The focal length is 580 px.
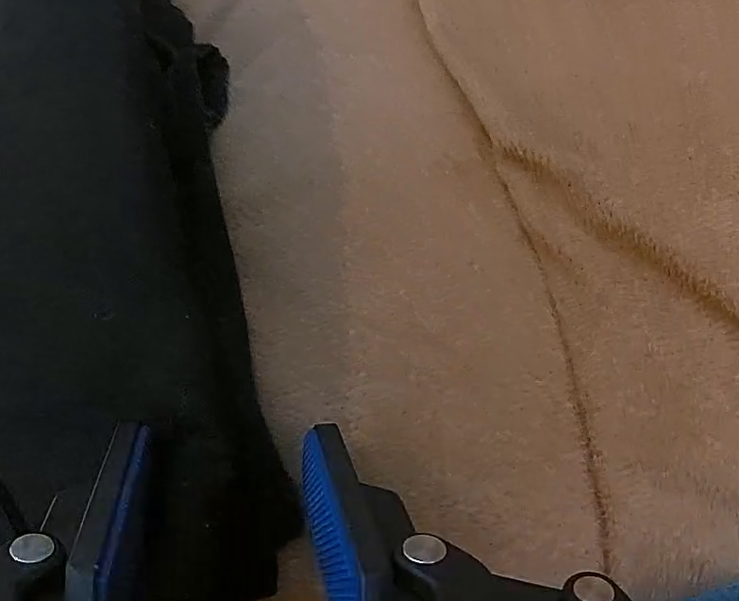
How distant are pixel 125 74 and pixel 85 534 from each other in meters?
0.125

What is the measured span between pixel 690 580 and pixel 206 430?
119 mm

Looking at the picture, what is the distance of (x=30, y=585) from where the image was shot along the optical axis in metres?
0.060

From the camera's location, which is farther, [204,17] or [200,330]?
[204,17]

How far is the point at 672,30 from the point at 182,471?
191 millimetres

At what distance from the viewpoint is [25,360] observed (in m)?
0.124

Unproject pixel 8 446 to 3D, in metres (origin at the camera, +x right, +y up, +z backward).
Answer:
(-0.083, -0.035, -0.117)

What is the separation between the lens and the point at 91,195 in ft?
0.441

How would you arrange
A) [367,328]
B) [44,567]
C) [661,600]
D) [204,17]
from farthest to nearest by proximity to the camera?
[204,17], [367,328], [661,600], [44,567]

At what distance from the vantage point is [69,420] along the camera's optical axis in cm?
11.8

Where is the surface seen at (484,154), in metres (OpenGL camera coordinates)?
(0.036, 0.043, -0.174)

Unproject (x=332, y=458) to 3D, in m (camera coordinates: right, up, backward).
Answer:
(-0.006, -0.028, -0.103)

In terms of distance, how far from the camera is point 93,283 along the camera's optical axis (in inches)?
5.02

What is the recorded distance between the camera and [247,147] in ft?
0.660

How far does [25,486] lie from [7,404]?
2.1 centimetres

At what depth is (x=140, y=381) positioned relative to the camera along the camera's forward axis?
12.0cm

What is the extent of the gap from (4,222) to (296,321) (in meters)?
0.087

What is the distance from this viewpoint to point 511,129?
0.168 m

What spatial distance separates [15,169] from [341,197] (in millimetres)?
97

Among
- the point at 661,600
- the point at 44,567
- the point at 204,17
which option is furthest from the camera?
the point at 204,17

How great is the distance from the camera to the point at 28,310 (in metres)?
0.127

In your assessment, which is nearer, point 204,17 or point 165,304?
point 165,304
